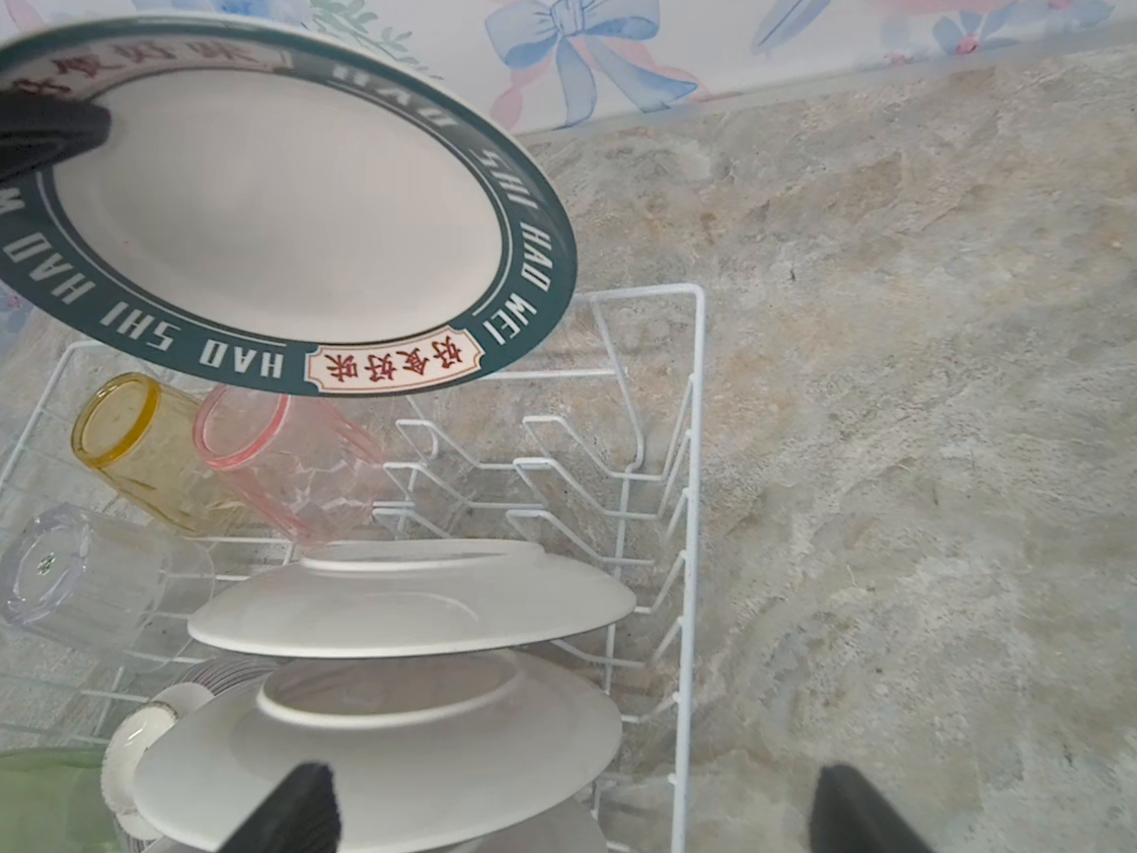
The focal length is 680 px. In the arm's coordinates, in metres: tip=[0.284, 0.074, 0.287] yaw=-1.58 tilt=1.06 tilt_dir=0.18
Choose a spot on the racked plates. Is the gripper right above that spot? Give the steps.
Racked plates: at (409, 606)
Where the gripper would land: (753, 843)
Offset right in the picture ≈ -0.098 m
Offset up in the picture ≈ 0.070 m
Picture right, in the arm's axes = (cos(yaw), sin(yaw)) = (cos(-1.58), sin(-1.58)) = (-0.009, -1.000)
Picture up, in the arm's axes = (-sin(yaw), cos(yaw)) = (1.000, -0.009)
Move = offset right * picture right + offset up * picture up = -0.098 * (-0.009, -1.000) + 0.070 * (1.000, -0.009) = (0.071, 0.097) m
Goal = tip + move = (0.284, 0.074) + (0.071, 0.097) = (0.355, 0.171) m
Distance to move = sqrt(0.071^2 + 0.097^2) = 0.120 m
Lined up (within 0.02 m)? 0.120 >= 0.02, so no
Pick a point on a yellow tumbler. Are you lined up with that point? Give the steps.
Yellow tumbler: at (136, 435)
Where the gripper would land: (753, 843)
Offset right in the picture ≈ -0.328 m
Offset up in the picture ≈ 0.206 m
Picture right, in the arm's axes = (cos(yaw), sin(yaw)) = (cos(-1.58), sin(-1.58)) = (-0.009, -1.000)
Picture up, in the arm's axes = (-sin(yaw), cos(yaw)) = (1.000, -0.009)
Move = offset right * picture right + offset up * picture up = -0.328 * (-0.009, -1.000) + 0.206 * (1.000, -0.009) = (0.209, 0.326) m
Goal = tip + move = (0.284, 0.074) + (0.209, 0.326) = (0.493, 0.400) m
Distance to move = sqrt(0.209^2 + 0.326^2) = 0.387 m
Lined up (within 0.02 m)? 0.387 >= 0.02, so no
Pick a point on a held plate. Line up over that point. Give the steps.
Held plate: at (283, 215)
Where the gripper would land: (753, 843)
Offset right in the picture ≈ -0.113 m
Offset up in the picture ≈ 0.176 m
Picture right, in the arm's axes = (cos(yaw), sin(yaw)) = (cos(-1.58), sin(-1.58)) = (-0.009, -1.000)
Picture up, in the arm's axes = (-sin(yaw), cos(yaw)) = (1.000, -0.009)
Move = offset right * picture right + offset up * picture up = -0.113 * (-0.009, -1.000) + 0.176 * (1.000, -0.009) = (0.177, 0.111) m
Goal = tip + move = (0.284, 0.074) + (0.177, 0.111) = (0.461, 0.185) m
Distance to move = sqrt(0.177^2 + 0.111^2) = 0.209 m
Lined up to begin with (within 0.02 m)? 0.209 >= 0.02, so no
